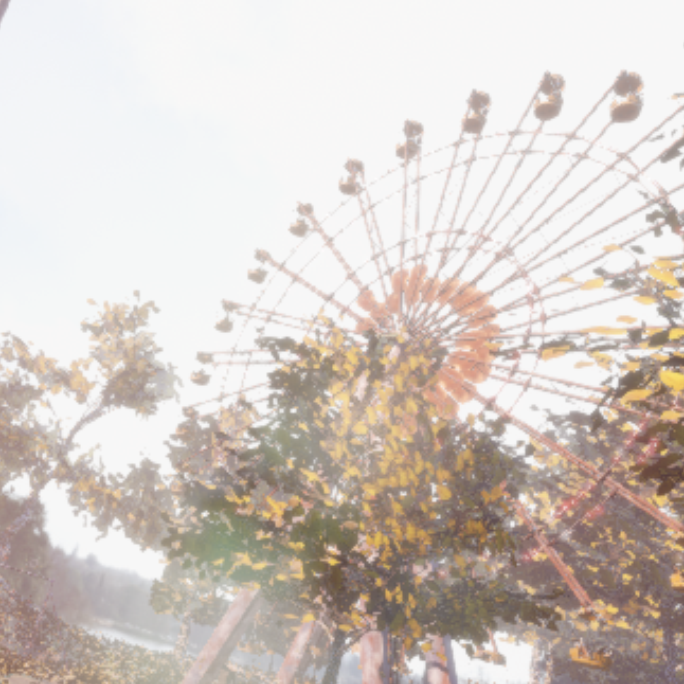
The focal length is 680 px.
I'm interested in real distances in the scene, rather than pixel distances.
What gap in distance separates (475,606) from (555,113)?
4041 centimetres

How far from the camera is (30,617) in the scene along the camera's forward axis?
5228 cm

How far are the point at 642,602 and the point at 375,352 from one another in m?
42.0

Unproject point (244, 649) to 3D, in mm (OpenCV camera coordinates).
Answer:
(-6523, 20567, 42328)

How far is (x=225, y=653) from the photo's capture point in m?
39.3

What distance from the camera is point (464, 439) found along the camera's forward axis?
24677 millimetres

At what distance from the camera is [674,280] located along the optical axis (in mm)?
19853

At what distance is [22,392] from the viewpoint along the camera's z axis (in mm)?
58376

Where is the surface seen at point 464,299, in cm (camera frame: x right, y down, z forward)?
(735, -226, 4728)

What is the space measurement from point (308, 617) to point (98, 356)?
186 feet

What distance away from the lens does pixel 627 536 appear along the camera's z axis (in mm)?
60970

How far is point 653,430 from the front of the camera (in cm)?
2613

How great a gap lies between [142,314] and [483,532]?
5560 centimetres

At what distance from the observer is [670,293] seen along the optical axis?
20.4m

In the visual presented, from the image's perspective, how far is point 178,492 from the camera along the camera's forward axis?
54302 millimetres

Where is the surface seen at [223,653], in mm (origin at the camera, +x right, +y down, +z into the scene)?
(-7372, 19419, 39166)

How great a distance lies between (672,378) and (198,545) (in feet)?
54.7
